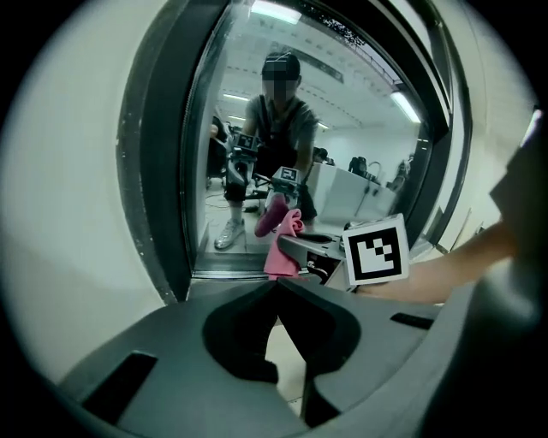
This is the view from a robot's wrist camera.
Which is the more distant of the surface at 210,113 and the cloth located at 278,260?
The surface at 210,113

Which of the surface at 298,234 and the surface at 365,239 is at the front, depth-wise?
The surface at 365,239

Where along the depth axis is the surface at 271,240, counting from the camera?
Approx. 0.798 m

